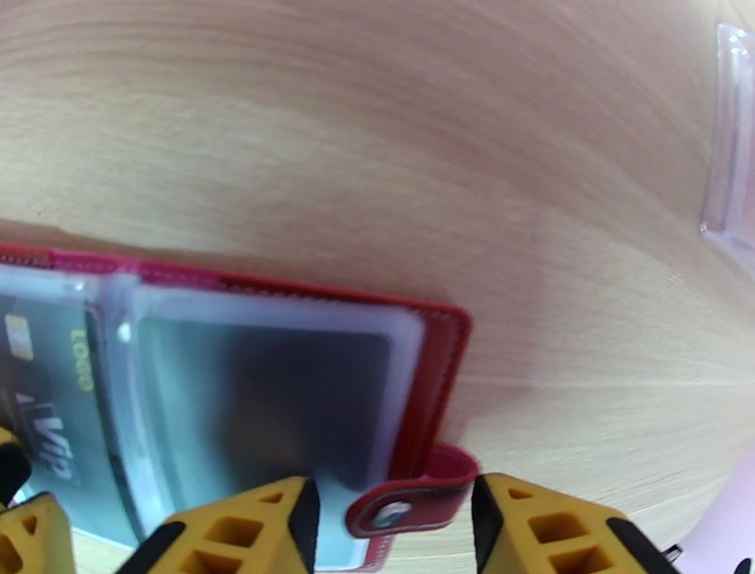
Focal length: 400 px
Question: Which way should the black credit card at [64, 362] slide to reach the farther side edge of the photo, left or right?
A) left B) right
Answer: B

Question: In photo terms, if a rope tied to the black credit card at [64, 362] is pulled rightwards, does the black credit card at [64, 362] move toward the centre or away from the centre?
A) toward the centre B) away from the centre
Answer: A

